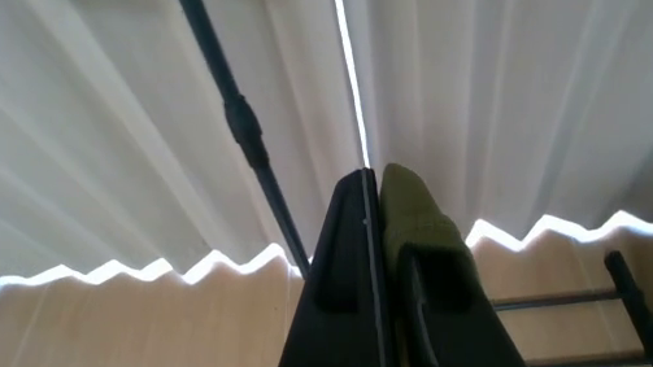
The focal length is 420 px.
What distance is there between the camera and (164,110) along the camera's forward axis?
73.6 centimetres

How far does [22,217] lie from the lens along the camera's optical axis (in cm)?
102.8

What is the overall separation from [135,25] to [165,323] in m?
0.959

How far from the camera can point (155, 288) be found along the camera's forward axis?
1.354m

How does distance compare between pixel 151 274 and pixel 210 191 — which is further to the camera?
pixel 151 274

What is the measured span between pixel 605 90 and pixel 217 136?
2.202ft

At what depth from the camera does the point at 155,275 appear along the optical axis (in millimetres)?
1381

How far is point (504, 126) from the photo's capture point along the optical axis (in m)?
0.736

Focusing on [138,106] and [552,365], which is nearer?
[138,106]

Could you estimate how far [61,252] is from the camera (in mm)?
1153

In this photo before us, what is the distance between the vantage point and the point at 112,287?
4.566 ft

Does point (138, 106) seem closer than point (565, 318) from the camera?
Yes

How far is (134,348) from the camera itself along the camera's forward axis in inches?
49.46

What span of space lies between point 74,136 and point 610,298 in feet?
4.265

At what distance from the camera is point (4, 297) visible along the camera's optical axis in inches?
57.22

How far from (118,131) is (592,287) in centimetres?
120.1

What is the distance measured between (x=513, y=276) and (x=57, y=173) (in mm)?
1144

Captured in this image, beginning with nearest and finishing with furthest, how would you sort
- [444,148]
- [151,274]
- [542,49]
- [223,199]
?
1. [542,49]
2. [444,148]
3. [223,199]
4. [151,274]

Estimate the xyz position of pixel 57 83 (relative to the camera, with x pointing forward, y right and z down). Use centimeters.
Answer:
(71.4, -43.8, -16.3)

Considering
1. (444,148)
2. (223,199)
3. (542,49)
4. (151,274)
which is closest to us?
(542,49)

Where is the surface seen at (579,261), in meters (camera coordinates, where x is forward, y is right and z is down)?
(1.129, 0.702, 0.216)

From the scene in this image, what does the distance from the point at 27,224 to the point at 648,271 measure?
1.582 m

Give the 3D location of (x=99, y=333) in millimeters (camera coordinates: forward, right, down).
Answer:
(1305, -699, 465)
